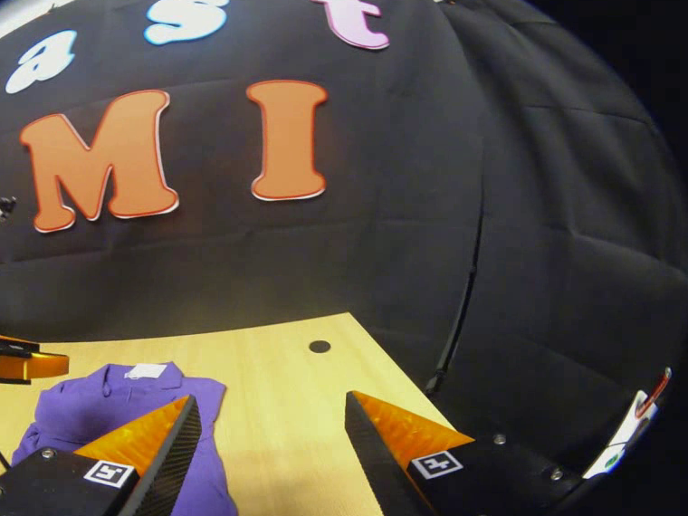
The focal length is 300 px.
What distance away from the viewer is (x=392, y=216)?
0.72 metres

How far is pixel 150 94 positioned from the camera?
1.222 feet

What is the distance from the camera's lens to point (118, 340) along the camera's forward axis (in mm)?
582

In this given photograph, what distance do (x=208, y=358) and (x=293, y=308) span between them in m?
0.27

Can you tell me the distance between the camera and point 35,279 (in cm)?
39.3

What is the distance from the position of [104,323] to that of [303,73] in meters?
0.83

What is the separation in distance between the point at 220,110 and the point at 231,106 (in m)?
0.02

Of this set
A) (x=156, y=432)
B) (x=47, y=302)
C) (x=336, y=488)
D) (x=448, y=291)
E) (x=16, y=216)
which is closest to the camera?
(x=156, y=432)

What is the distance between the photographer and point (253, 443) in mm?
355

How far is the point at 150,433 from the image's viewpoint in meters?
0.08

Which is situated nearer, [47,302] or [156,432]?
[156,432]

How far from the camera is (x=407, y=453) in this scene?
0.08 m

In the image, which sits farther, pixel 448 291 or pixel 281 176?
pixel 448 291

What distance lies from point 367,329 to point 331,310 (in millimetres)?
155

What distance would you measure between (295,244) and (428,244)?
14.08 inches

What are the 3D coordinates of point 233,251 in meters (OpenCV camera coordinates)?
(-0.240, -0.019, 0.603)

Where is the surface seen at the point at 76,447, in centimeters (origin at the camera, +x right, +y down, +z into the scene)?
(-39.7, 35.3, 21.3)

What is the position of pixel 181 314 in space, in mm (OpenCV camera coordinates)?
(-398, 160, 629)

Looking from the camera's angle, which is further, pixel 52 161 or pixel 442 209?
pixel 442 209

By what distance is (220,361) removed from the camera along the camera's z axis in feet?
1.89

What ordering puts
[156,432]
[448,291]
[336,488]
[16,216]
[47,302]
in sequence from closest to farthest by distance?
[156,432], [336,488], [16,216], [47,302], [448,291]

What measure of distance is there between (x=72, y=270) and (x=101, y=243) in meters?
0.12

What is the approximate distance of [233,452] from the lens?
327mm
